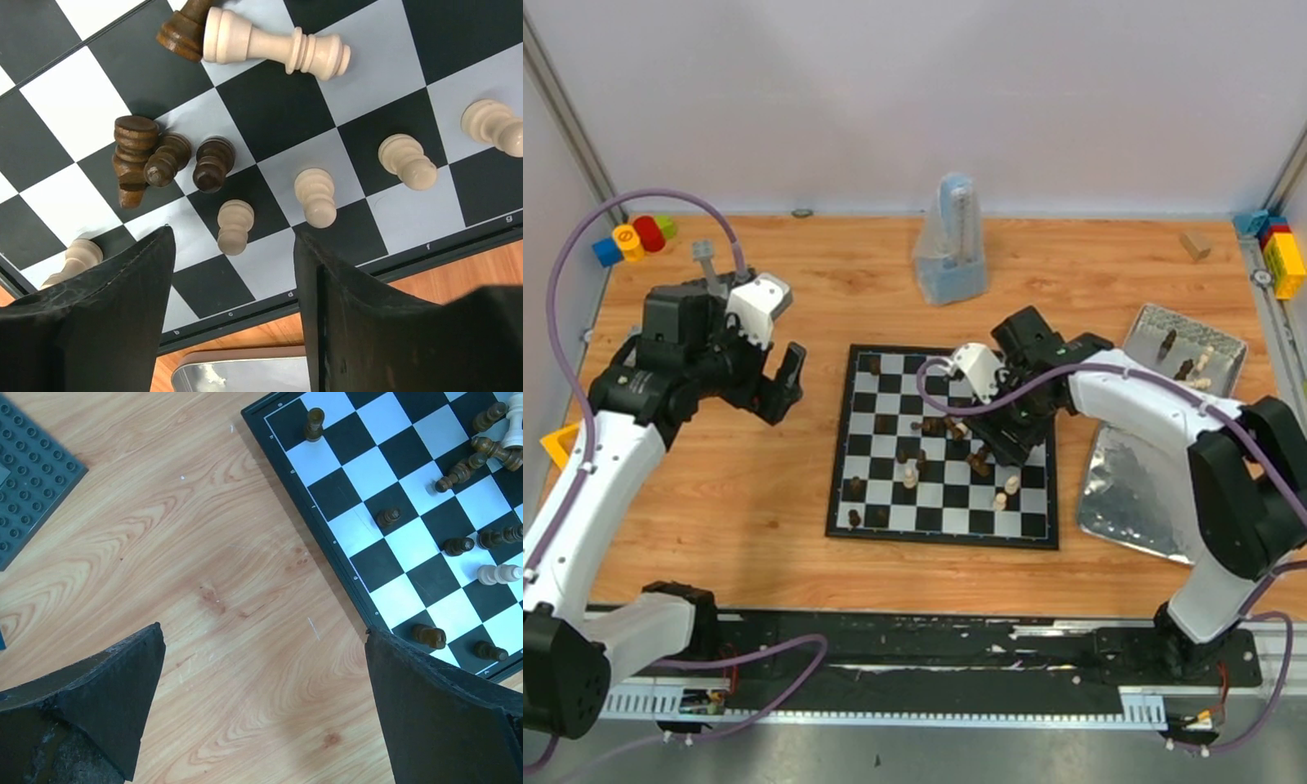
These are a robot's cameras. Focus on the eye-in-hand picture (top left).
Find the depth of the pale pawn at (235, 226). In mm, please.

141

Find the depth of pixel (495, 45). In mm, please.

126

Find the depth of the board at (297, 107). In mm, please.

137

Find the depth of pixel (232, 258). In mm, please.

173

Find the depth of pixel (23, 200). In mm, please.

160

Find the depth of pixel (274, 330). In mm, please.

227

